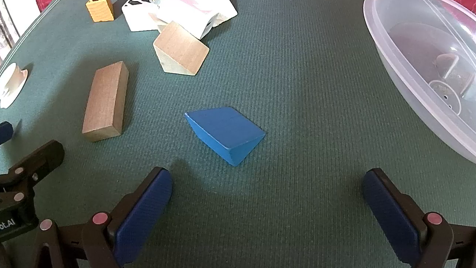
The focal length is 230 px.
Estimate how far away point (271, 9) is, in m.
0.209
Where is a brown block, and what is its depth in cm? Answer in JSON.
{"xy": [106, 102], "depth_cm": 12.5}
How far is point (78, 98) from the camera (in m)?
0.142
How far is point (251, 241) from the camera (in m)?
0.094
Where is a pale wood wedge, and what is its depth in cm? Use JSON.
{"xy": [180, 55], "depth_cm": 15.0}
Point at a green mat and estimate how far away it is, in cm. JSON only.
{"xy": [303, 31], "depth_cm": 18.8}
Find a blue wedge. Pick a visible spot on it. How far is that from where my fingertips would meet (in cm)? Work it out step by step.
Where the fingertips would meet: at (268, 165), depth ~ 12.9 cm
Blue wedge: at (226, 132), depth ~ 11.0 cm
Ahead = object depth - fingertip depth = 11.0 - 12.9 = -1.9 cm
Right of the fingertips ~ -2.1 cm
Down from the fingertips ~ -2.2 cm
Total distance = sqrt(ahead**2 + right**2 + down**2) = sqrt((-1.9)**2 + (-2.1)**2 + (-2.2)**2) = 3.6 cm
